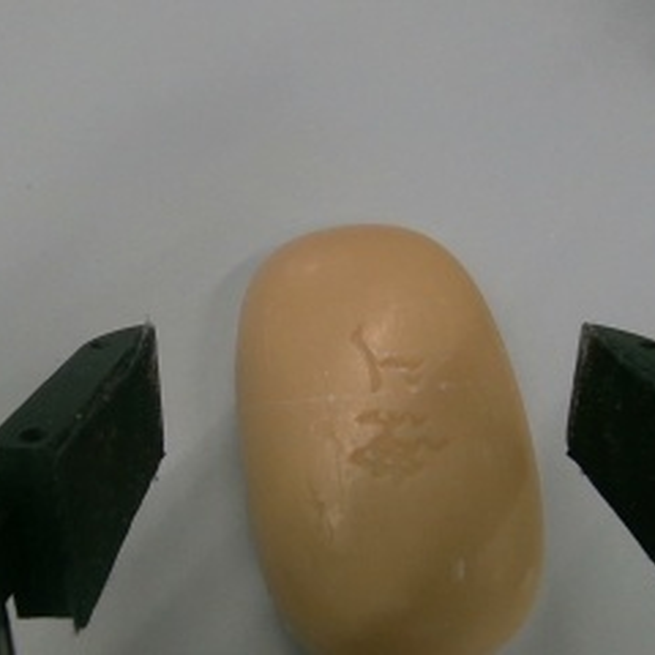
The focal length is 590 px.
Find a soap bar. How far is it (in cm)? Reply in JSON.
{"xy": [388, 459], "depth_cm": 10.7}
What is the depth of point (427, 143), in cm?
16.8
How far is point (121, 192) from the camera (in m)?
0.160
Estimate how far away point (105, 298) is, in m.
0.147
